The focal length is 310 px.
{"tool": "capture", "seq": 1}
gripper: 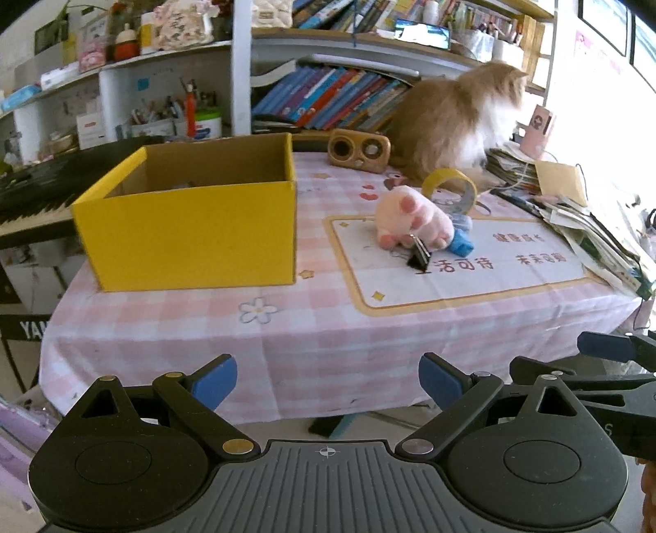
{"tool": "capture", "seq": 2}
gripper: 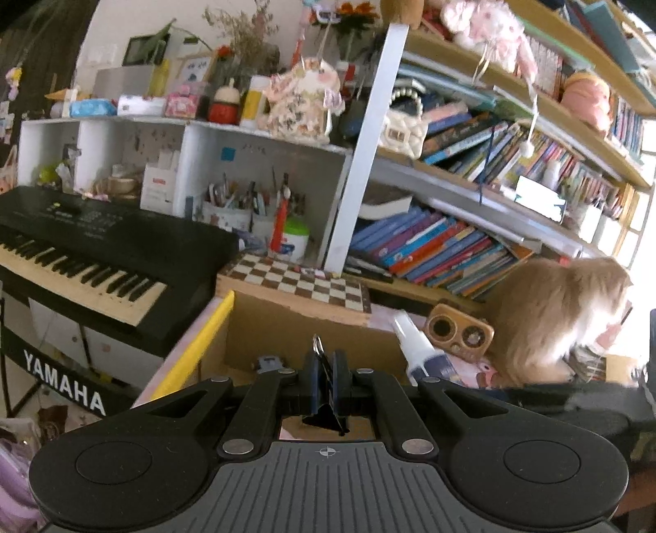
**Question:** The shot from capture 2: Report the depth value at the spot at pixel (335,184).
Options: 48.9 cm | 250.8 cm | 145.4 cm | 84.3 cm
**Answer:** 84.3 cm

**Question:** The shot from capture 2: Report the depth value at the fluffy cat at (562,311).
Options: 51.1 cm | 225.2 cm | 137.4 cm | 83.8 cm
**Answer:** 51.1 cm

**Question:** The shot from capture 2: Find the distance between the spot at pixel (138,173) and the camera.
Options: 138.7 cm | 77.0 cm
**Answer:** 77.0 cm

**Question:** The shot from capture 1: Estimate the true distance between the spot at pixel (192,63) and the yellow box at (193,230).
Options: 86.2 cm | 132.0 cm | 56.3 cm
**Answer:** 86.2 cm

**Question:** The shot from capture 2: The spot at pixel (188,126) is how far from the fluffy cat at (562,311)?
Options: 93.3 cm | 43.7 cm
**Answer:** 93.3 cm

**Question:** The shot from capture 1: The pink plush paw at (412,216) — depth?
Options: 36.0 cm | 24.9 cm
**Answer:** 36.0 cm

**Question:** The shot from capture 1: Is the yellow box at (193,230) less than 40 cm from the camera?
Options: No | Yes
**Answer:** Yes

